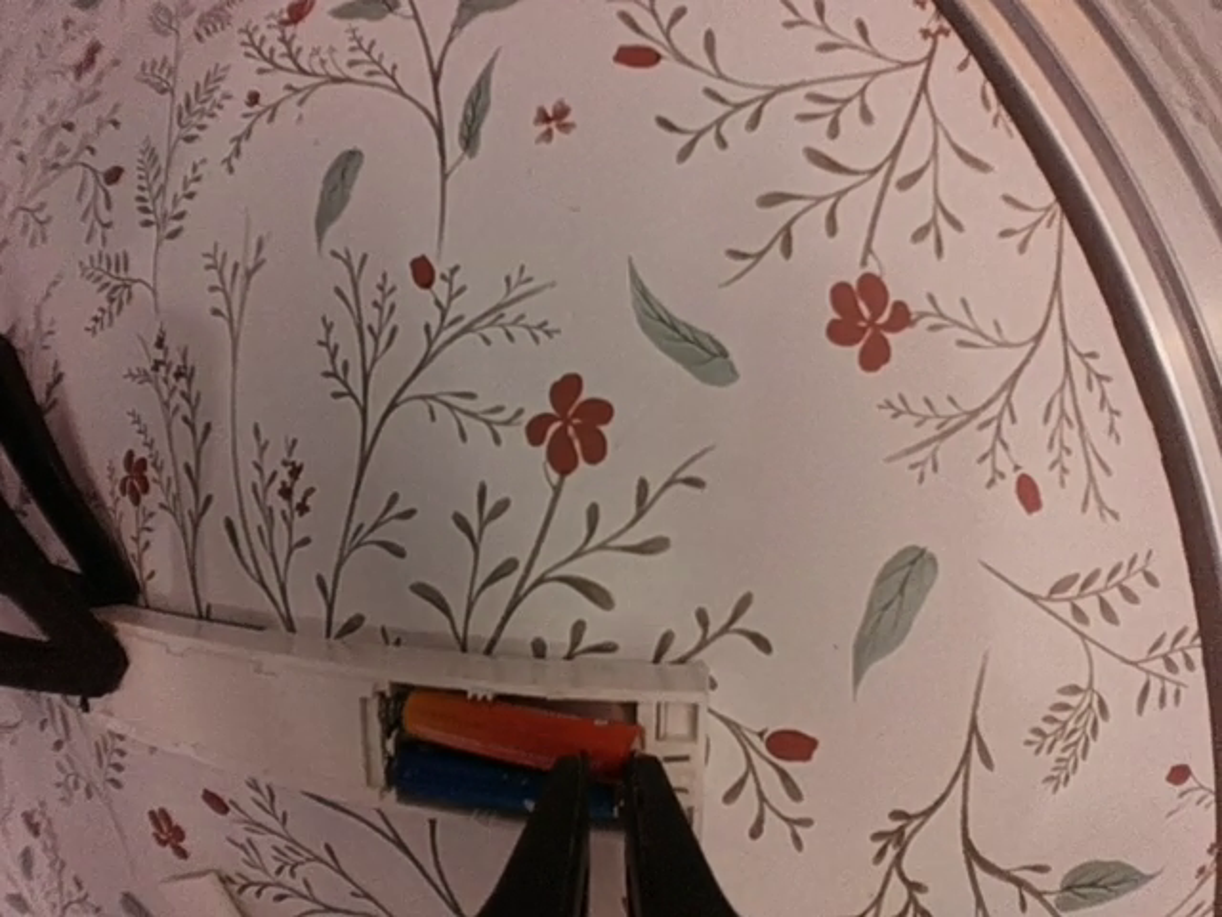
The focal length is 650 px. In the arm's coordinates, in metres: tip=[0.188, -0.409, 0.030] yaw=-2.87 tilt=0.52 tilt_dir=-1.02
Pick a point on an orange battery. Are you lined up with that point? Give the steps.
Orange battery: at (527, 736)
Going straight down, the gripper lands at: (625, 739)
Offset right in the image ≈ -0.015 m
Offset up in the image ≈ 0.005 m
Image right, in the arm's axes = (cos(yaw), sin(yaw)) = (cos(-2.87), sin(-2.87)) = (-0.963, -0.268)
Image up, in the arm's axes = (-sin(yaw), cos(yaw)) = (0.268, -0.963)
Move = offset right * image right + offset up * image up = -0.015 * (-0.963, -0.268) + 0.005 * (0.268, -0.963) = (0.016, -0.001) m
New position = tip + move = (0.188, -0.409) + (0.016, -0.001) = (0.204, -0.410) m
Length of the move = sqrt(0.016^2 + (-0.001)^2) = 0.016 m
Lined up (within 0.02 m)? 0.016 < 0.02, so yes
